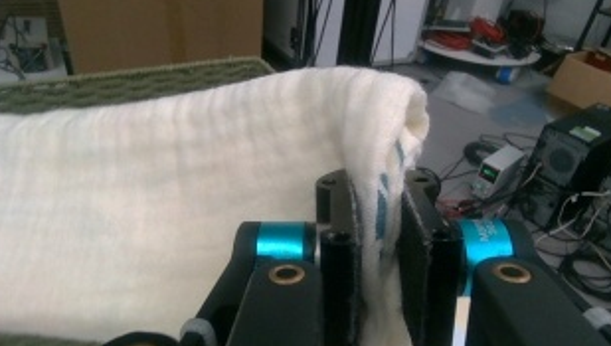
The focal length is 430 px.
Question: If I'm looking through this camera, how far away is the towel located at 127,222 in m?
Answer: 0.174

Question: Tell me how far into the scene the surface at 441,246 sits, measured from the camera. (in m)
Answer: 0.074

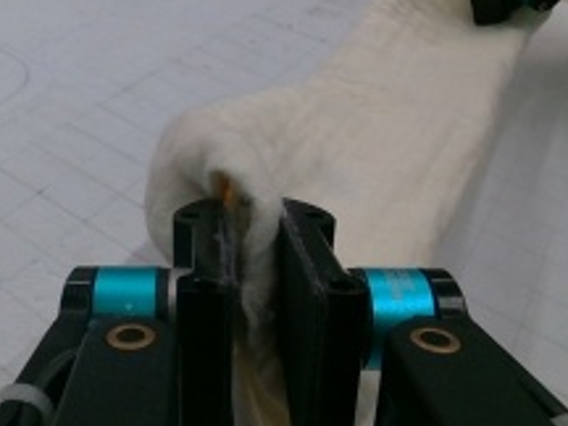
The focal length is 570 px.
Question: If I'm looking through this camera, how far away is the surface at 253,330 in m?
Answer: 0.100

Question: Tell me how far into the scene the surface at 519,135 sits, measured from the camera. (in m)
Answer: 0.301

